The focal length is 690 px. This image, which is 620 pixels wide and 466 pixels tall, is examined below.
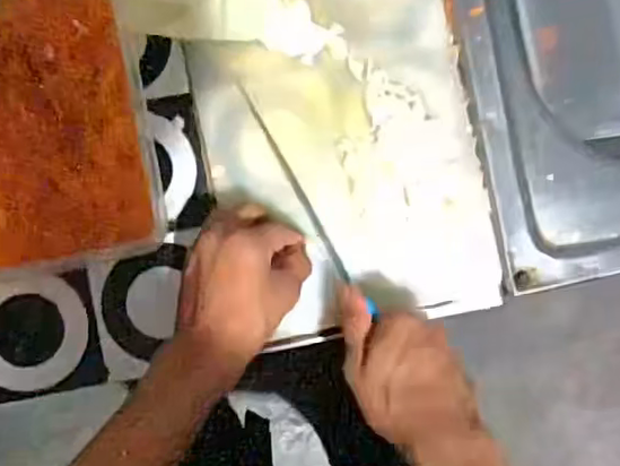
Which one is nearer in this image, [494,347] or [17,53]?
[17,53]

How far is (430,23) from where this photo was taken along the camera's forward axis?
52.3 cm

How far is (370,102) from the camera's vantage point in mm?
514

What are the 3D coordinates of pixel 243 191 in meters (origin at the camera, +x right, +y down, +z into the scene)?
(-0.049, -0.030, 0.510)

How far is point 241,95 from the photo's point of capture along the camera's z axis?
506mm

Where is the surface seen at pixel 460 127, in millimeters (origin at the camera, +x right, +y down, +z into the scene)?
(112, -78, 519)

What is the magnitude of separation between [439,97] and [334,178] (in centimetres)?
10.0

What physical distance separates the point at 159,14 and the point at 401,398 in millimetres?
318

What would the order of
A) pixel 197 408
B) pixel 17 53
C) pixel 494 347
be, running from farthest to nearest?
pixel 494 347 > pixel 17 53 > pixel 197 408

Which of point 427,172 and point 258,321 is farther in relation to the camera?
point 427,172

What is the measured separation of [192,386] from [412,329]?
14.5 centimetres

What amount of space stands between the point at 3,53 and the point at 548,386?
119.1cm

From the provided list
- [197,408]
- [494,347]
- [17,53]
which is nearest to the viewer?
[197,408]

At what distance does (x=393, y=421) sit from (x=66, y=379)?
246 millimetres

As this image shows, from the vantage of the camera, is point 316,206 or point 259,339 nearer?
point 259,339

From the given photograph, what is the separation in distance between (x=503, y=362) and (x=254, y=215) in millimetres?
1040

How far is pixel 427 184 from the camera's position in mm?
514

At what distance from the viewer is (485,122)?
0.508m

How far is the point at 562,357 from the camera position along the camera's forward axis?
1.339 meters

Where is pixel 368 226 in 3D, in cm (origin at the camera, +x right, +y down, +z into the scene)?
(4.4, -0.4, 51.3)

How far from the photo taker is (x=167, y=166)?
1.671 feet

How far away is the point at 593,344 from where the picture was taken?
1320 mm

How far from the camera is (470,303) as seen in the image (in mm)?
516
